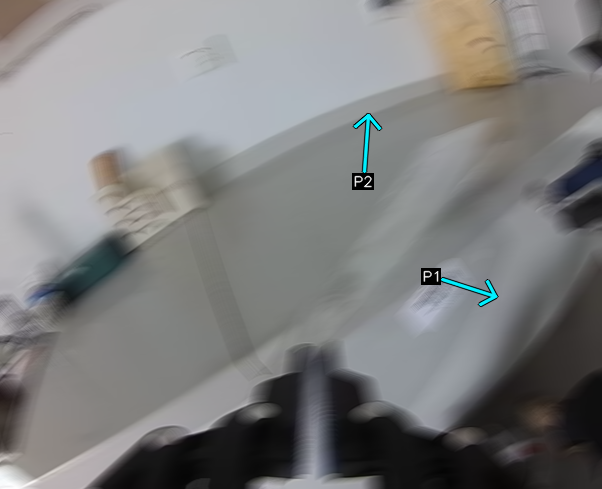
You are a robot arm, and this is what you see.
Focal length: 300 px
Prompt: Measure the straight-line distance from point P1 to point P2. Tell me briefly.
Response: About 64.6 cm apart.

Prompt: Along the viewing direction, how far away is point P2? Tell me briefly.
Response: I'd say 84.5 cm.

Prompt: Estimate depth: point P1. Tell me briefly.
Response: Roughly 41.8 cm.

